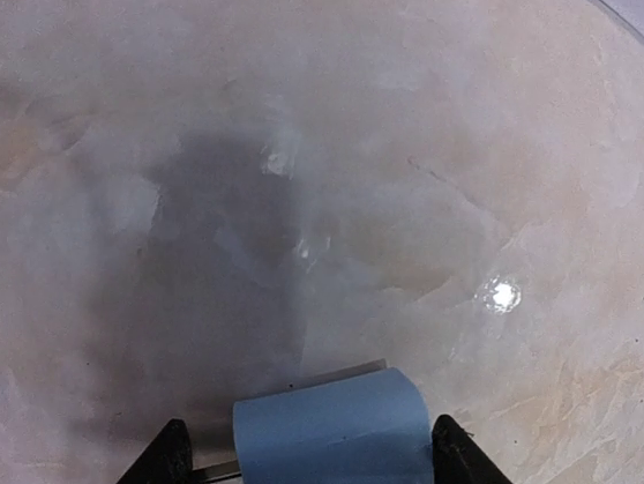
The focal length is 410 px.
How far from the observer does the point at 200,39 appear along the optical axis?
0.095 m

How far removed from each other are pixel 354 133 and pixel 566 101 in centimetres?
7.9

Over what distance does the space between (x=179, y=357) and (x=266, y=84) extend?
0.073 m

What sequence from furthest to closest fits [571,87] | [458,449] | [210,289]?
[571,87]
[210,289]
[458,449]

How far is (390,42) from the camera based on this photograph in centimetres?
10.4

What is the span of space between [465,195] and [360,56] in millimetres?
48

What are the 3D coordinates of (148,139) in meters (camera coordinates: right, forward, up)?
(-0.043, 0.093, 0.026)

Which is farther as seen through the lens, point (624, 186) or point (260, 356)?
point (624, 186)

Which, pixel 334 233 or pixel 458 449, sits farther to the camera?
pixel 334 233

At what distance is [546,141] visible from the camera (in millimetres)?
115

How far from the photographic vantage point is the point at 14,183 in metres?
0.086

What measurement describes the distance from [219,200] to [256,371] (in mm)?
44

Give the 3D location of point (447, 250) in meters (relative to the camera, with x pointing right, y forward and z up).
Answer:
(0.034, 0.109, -0.002)

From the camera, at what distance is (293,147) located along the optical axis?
100 mm

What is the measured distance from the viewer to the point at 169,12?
9.2cm

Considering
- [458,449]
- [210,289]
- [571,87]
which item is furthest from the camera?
[571,87]

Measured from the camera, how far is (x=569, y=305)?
0.390 ft

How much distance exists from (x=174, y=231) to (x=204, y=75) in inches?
1.59

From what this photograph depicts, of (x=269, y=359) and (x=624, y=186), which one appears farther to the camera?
(x=624, y=186)

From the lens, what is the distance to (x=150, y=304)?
0.309 feet

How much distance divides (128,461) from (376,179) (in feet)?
0.339

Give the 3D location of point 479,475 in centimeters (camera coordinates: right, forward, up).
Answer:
(3.1, 6.7, -4.5)

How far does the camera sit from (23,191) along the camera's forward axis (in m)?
0.087
